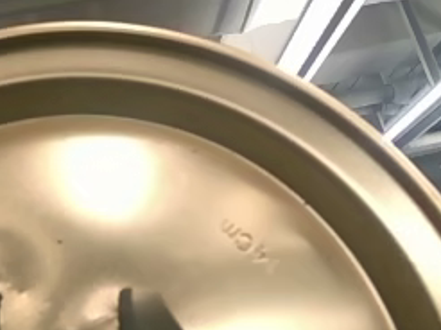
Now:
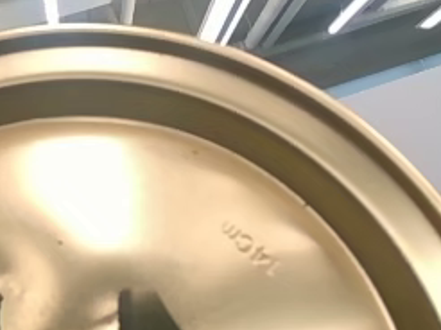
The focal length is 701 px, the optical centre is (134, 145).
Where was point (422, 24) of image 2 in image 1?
out of view
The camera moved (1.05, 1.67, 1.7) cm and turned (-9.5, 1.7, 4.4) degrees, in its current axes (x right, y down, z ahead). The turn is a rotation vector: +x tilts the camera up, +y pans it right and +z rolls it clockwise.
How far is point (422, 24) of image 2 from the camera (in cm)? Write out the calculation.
In image 1: out of view, so can't triangulate
Depth ≈ 587.0 cm
